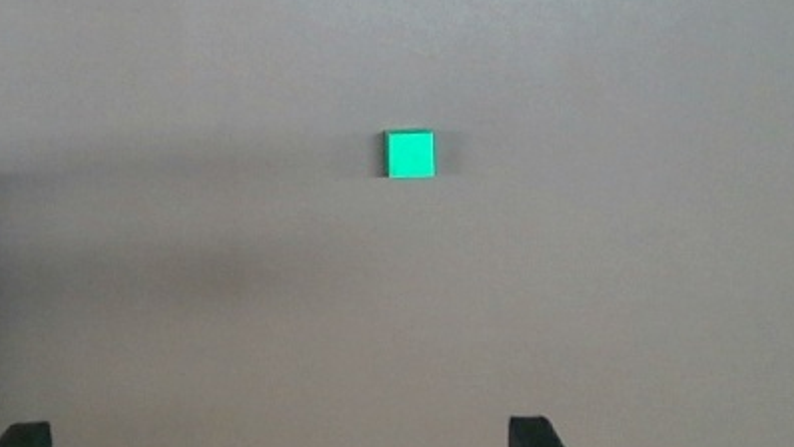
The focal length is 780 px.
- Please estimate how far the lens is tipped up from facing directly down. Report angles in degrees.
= 15
